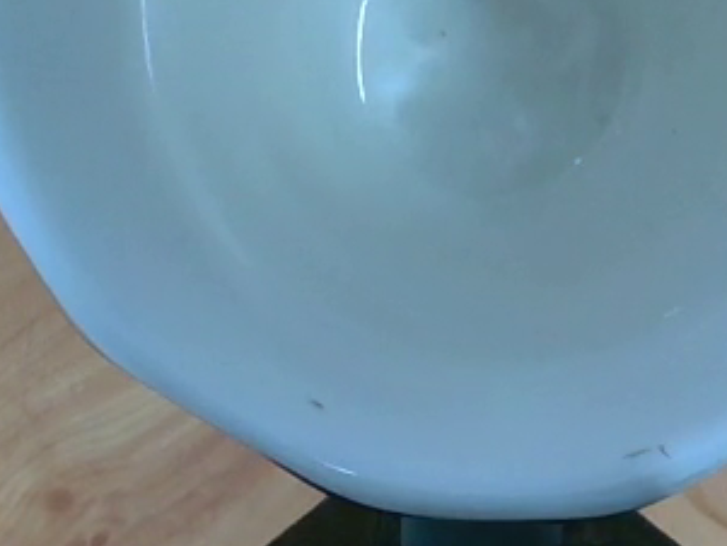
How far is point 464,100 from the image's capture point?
0.129 m

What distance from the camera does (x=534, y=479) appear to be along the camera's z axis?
79mm

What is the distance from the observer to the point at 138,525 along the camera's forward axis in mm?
216

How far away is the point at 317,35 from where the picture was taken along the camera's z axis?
0.397ft

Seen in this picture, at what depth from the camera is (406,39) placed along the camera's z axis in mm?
128

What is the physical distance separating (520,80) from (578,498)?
0.065 metres

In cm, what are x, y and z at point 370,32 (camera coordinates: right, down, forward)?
(0.1, -2.9, 12.6)

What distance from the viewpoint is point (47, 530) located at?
0.217 m

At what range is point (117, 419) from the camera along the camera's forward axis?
21.4cm

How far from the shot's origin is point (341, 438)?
0.263 ft

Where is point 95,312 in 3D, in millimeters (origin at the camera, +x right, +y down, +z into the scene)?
(-19, 3, 78)

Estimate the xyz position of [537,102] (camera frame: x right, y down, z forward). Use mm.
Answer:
(22, -21, 128)

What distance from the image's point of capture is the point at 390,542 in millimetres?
95
